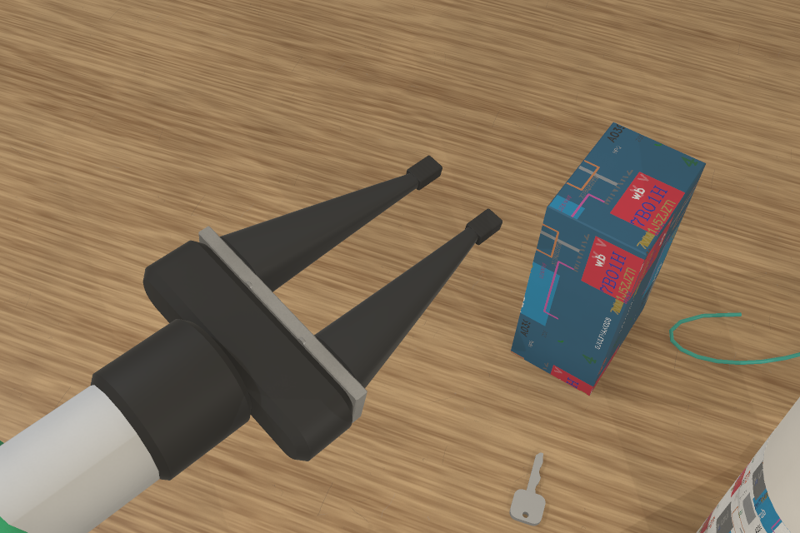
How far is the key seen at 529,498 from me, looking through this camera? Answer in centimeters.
57.0

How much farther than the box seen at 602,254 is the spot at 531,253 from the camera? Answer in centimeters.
18.0

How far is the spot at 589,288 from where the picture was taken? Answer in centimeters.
54.9

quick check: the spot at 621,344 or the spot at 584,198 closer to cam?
spot at 584,198

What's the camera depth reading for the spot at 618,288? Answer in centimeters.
53.4

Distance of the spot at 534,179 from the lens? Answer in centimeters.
75.4

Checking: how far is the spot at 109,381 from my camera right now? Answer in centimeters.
33.0

